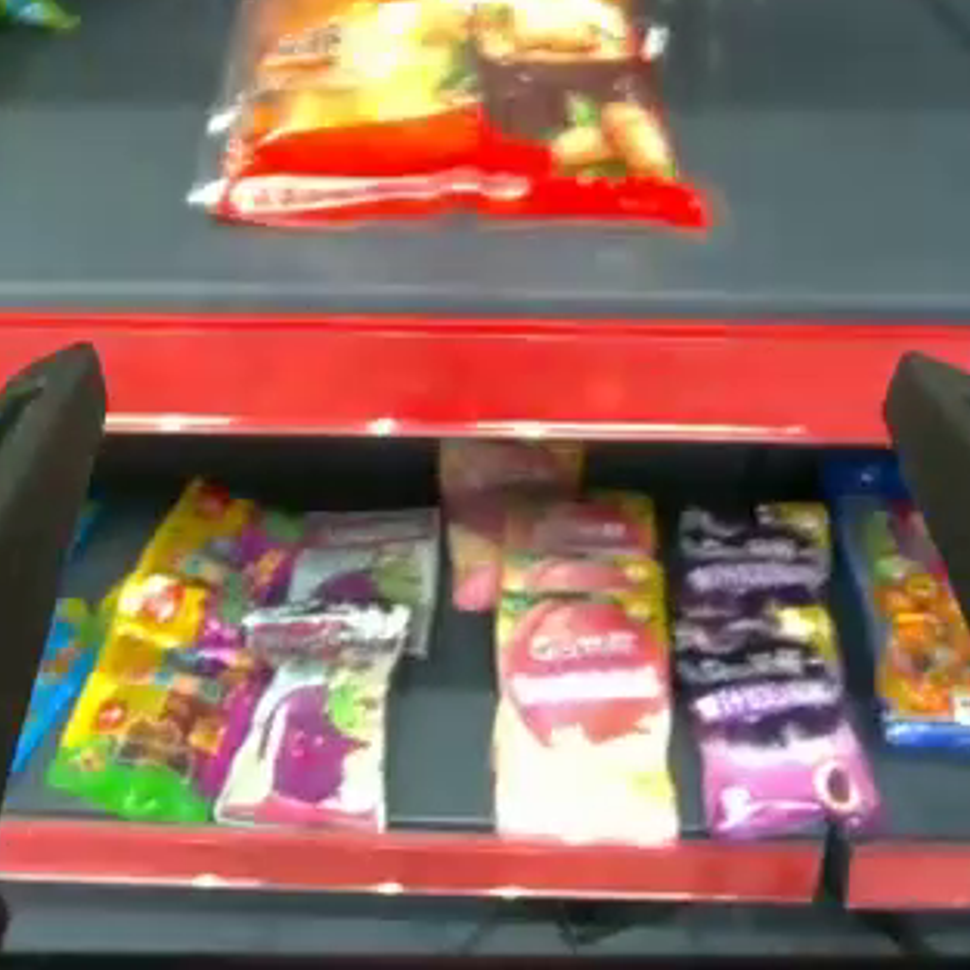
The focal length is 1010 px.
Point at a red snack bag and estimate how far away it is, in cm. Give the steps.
Location: (444, 60)
Endpoints: (238, 38), (647, 41)
Span in the image = sqrt((647 - 238)**2 + (41 - 38)**2) = 409 px
Actual span ~ 14.9 cm
Distance = focal length * actual span / span in the image = 1010 * 14.9 / 409 = 36.8 cm
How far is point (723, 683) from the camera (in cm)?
67.8
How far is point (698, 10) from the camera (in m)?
0.498
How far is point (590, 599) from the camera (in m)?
0.692
